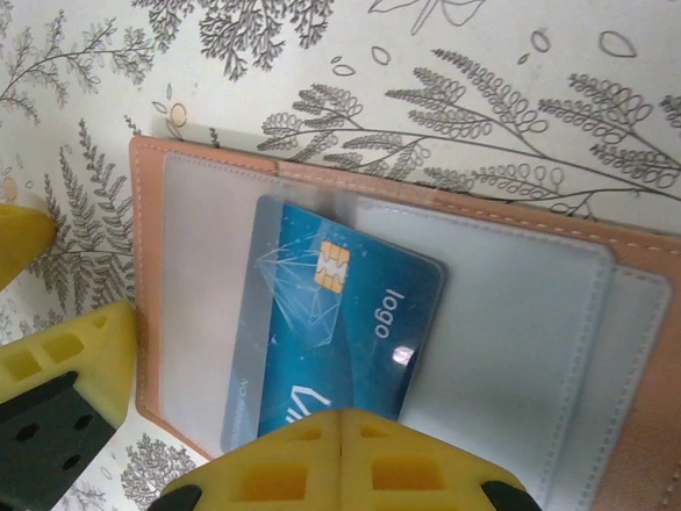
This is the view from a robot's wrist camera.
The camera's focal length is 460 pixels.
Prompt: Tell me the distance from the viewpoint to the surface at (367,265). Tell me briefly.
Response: 0.109 m, roughly.

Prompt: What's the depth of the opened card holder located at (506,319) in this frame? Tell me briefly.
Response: Depth: 0.100 m.

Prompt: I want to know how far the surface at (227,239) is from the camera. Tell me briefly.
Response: Close to 0.136 m.

